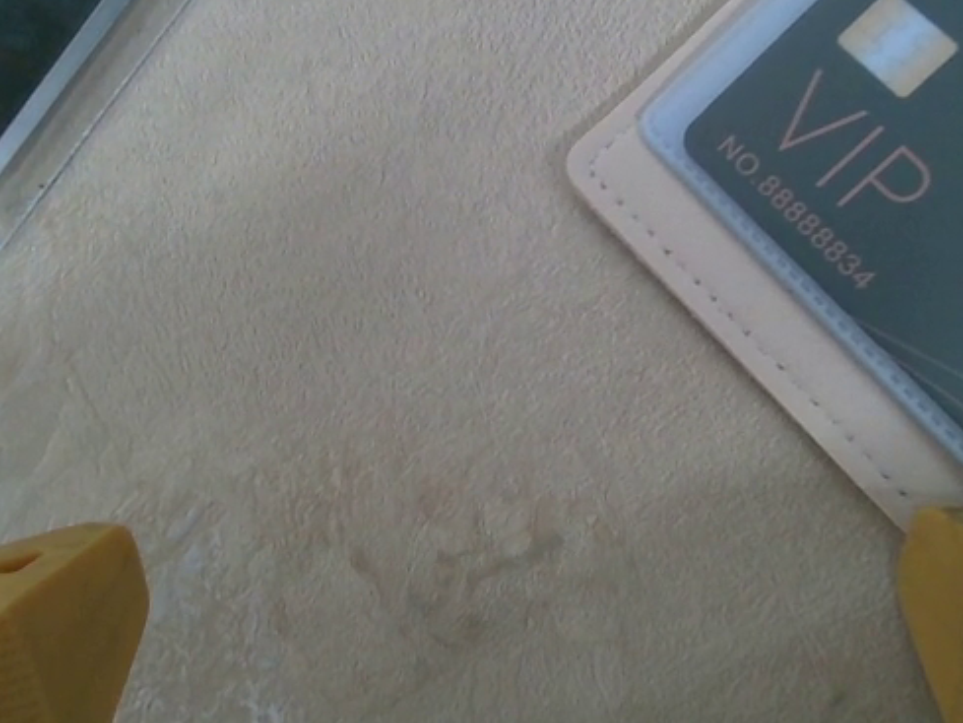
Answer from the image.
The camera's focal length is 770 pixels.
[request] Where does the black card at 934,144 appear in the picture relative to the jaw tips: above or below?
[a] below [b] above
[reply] b
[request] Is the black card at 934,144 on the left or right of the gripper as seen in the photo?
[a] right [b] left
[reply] a
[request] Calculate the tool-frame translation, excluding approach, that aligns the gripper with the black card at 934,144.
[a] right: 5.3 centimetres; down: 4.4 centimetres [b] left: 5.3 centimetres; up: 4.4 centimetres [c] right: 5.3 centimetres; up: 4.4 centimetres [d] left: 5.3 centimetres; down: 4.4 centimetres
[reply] c
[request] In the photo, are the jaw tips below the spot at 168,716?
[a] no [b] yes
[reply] a
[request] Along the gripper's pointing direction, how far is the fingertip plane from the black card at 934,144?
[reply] 2.4 centimetres.
